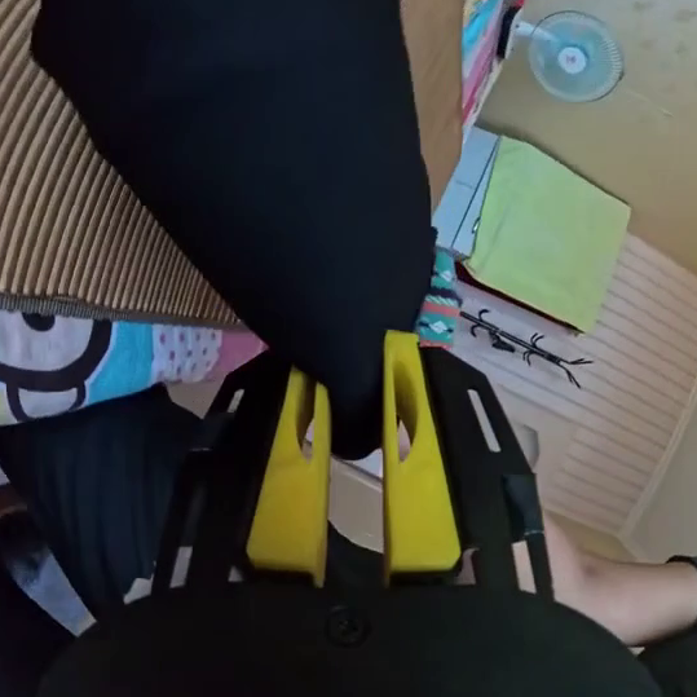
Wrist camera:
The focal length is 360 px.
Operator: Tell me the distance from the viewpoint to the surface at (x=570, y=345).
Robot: 228 centimetres
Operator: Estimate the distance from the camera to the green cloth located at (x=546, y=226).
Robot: 196 centimetres
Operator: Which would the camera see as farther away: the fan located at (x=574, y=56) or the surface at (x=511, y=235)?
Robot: the surface at (x=511, y=235)
